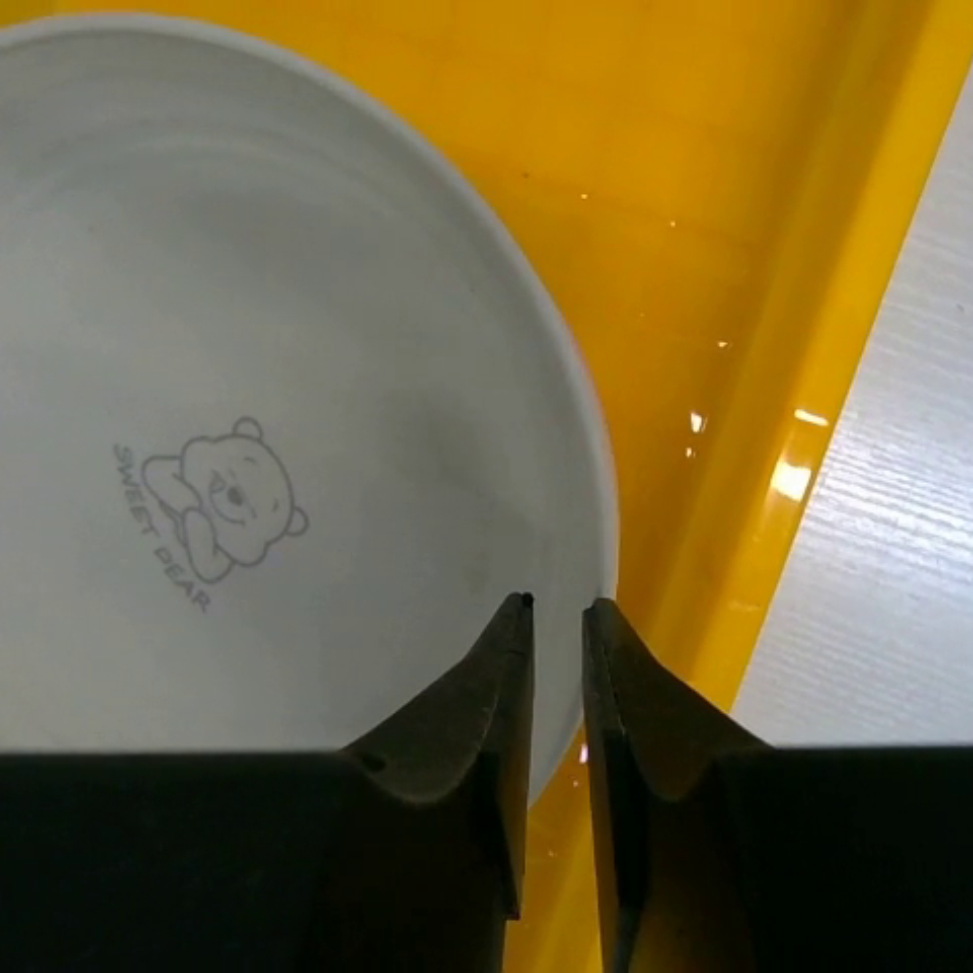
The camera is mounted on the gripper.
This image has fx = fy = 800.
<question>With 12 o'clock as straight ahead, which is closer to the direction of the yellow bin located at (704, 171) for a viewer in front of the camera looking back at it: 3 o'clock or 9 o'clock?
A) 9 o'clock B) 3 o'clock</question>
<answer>A</answer>
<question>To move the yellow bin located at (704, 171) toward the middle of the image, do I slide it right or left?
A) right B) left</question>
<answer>B</answer>
